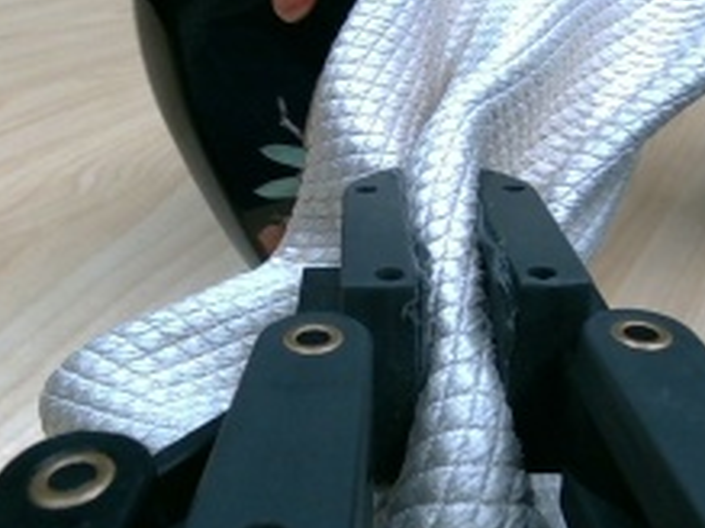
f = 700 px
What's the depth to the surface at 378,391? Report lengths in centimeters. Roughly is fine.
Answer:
Its depth is about 8 centimeters.
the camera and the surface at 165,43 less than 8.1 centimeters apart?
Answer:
nope
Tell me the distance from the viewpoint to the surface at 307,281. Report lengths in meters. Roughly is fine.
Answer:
Maybe 0.10 meters.
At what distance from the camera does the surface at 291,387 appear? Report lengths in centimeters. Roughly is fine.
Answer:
Looks like 7 centimeters.
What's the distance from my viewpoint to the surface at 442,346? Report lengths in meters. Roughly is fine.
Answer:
Somewhere near 0.09 meters.
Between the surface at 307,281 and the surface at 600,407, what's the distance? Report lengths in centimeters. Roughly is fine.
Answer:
Straight line: 4 centimeters.
